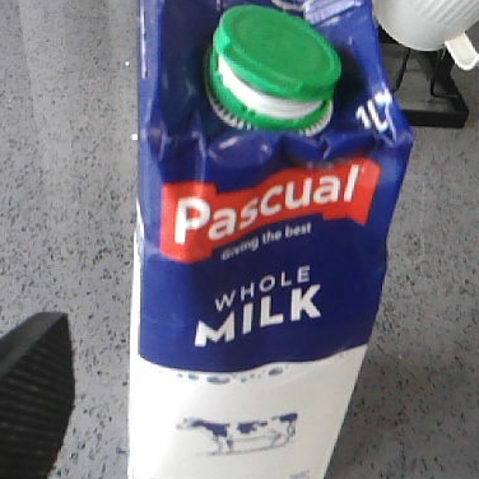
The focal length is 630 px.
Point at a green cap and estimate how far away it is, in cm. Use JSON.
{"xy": [270, 46], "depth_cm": 14.1}
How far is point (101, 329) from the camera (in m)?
0.307
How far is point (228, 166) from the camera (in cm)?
13.6
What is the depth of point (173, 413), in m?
0.188
